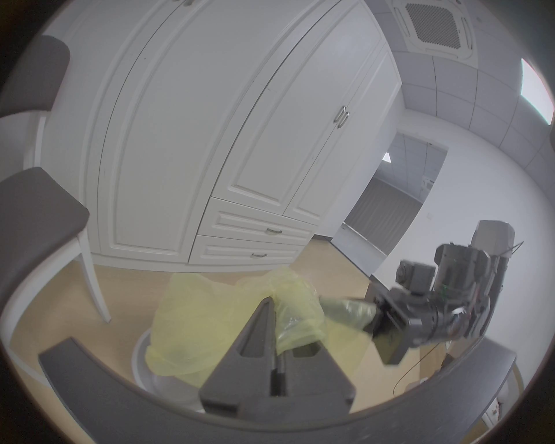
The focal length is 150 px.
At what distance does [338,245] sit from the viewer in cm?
277.6

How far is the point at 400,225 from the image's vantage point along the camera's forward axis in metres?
5.01

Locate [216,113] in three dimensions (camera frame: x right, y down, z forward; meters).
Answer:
(-0.188, -0.340, 0.385)

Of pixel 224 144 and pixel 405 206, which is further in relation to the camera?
pixel 405 206

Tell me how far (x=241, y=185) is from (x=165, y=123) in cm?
35.0

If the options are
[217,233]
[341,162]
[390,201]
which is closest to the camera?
[217,233]

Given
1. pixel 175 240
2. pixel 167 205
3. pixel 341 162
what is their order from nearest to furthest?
pixel 167 205 → pixel 175 240 → pixel 341 162

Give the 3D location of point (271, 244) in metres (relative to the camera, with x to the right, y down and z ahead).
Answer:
(-0.035, 0.137, 0.907)

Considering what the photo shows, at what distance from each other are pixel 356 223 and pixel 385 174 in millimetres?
2443

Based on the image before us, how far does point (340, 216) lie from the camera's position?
242.4 cm

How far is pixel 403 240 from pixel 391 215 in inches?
183.82

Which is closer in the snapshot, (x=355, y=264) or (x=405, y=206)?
(x=355, y=264)

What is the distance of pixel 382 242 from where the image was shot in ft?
17.76

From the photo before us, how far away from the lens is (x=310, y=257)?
5.511 ft

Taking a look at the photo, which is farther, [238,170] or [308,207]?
[308,207]

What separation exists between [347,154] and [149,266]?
47.72 inches

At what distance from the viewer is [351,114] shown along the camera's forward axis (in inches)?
25.31

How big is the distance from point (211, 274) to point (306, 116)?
913 millimetres

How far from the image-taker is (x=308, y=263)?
1.51 m

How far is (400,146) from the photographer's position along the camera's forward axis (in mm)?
2892

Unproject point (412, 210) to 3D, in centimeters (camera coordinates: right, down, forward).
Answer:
(546.5, -49.3, 475.3)

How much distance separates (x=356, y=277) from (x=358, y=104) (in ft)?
6.37

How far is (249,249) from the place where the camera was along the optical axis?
82.2 centimetres
